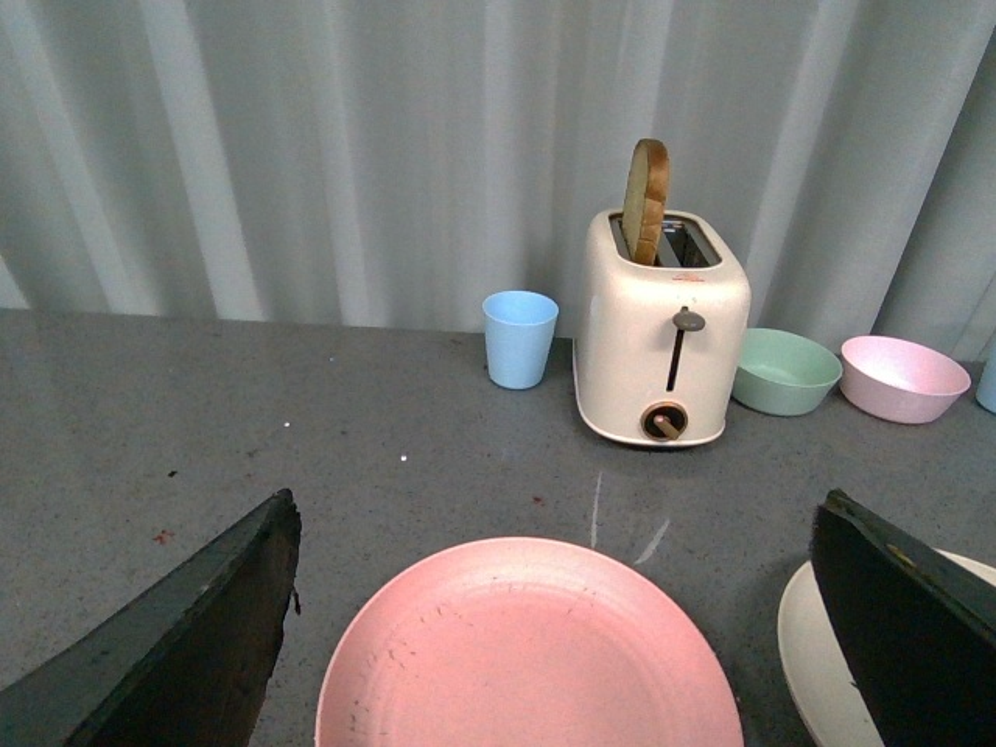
### How much do the fingers need to go left or right to get in line with the toaster? Report lengths in mm. Use a full sentence.
For the fingers to line up with the toaster, the hand should shift 125 mm to the right.

### To have my jaws aim straight at the pink plate at (509, 638), which way in my camera view: up or down? Use a full sentence.
For the fingers to point right at the pink plate at (509, 638), the wrist-cam view says move down.

### How far forward until the jaws are level with the pink plate at (509, 638)? Report lengths in mm. Use a full sentence.
The remaining forward travel before the fingers are even with the pink plate at (509, 638) is 189 mm.

### From the tips of the fingers, how far forward along the approach axis is the toaster? Report lengths in mm. Use a full sentence.
The approach-axis offset between the TCP and the toaster is 381 mm.

